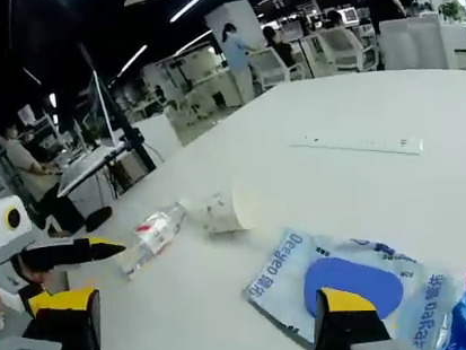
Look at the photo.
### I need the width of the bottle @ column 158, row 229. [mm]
59 mm

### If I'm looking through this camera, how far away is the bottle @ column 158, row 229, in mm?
385 mm

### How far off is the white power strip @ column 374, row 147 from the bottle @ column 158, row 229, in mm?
412 mm

